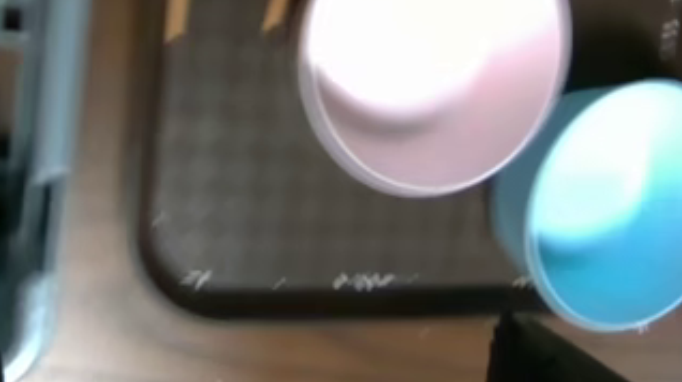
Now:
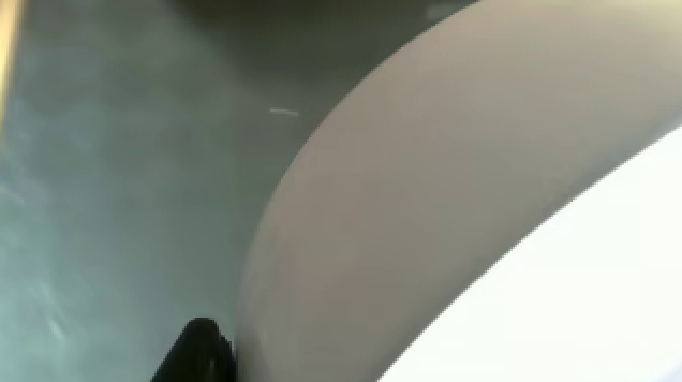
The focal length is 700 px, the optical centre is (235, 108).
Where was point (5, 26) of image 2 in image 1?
out of view
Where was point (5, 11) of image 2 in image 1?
out of view
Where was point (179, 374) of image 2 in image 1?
on the gripper
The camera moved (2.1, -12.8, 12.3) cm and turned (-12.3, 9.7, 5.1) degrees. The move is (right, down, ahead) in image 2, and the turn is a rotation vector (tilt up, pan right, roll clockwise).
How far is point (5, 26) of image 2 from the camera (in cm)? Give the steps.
Match in image 1: out of view, so can't triangulate
Depth by eye ≈ 15.7 cm
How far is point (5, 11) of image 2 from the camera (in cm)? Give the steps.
Match in image 1: out of view, so can't triangulate
Depth by eye ≈ 15.6 cm
